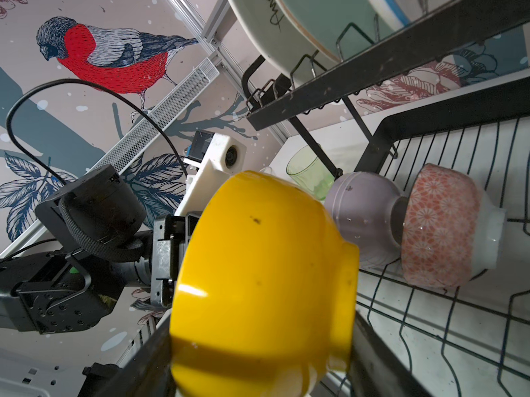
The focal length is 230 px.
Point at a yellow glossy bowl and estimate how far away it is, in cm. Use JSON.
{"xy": [264, 310], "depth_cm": 7.6}
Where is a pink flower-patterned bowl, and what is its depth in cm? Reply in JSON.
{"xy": [453, 227], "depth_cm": 17.7}
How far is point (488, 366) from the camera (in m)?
0.187
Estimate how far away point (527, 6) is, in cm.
8.0
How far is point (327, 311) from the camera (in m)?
0.084
